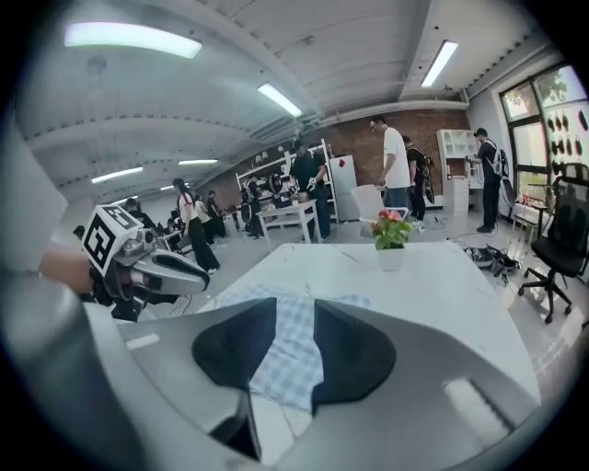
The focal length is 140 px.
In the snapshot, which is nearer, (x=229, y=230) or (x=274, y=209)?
(x=274, y=209)

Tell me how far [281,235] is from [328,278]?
3065 mm

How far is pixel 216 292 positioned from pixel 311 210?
191.0 centimetres

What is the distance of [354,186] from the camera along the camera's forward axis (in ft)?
9.656

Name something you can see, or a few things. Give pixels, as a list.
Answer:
- cloth (285, 368)

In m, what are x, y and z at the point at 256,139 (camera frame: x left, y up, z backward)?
(1.183, 2.602, -3.385)

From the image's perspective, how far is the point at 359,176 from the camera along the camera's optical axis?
3320mm

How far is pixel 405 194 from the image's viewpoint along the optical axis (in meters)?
1.520

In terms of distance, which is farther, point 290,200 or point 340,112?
point 340,112

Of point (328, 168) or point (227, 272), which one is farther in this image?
point (328, 168)

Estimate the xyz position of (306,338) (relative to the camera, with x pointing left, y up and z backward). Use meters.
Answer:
(-0.014, -0.181, -0.199)

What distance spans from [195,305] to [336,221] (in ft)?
10.823

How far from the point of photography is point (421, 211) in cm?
218.6

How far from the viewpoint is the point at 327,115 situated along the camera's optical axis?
9.606 feet

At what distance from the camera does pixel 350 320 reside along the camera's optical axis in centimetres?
7.0

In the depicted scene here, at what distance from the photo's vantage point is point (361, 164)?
3193mm

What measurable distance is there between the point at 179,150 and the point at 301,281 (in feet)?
15.191

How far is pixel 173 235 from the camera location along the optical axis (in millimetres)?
3508
